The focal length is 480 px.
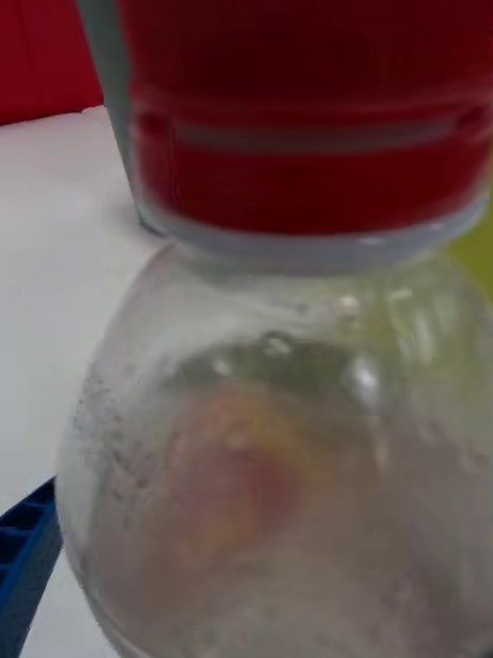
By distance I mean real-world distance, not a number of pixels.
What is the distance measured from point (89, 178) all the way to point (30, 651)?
0.568m

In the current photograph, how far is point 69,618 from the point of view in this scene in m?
0.178

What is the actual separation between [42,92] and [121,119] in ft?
1.869

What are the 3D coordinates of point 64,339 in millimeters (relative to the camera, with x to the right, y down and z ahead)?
(-131, 7, 336)

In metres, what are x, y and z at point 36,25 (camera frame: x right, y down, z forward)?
(-0.368, -0.532, 0.826)

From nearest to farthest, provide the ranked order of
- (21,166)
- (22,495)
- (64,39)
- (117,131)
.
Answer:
1. (22,495)
2. (117,131)
3. (21,166)
4. (64,39)

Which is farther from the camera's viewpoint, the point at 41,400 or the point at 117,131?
the point at 117,131

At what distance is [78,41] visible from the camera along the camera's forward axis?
0.877 meters

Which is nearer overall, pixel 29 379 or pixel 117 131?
pixel 29 379

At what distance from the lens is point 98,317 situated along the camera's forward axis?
14.22 inches

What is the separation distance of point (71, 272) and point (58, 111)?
650 mm

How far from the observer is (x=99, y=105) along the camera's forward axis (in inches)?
37.55

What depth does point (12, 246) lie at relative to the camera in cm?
46.5

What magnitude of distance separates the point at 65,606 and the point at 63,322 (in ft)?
0.717

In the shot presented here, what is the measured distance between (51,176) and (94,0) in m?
0.333

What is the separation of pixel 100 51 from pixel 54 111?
0.625 metres

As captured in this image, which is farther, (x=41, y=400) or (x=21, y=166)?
(x=21, y=166)

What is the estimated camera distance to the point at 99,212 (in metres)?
0.533

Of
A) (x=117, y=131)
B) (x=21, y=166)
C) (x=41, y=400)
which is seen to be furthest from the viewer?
(x=21, y=166)

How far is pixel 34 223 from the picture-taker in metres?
0.511

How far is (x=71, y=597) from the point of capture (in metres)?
0.185

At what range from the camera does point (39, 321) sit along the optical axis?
35.6 centimetres

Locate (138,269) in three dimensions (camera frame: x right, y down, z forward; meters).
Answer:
(-0.098, -0.054, 0.430)
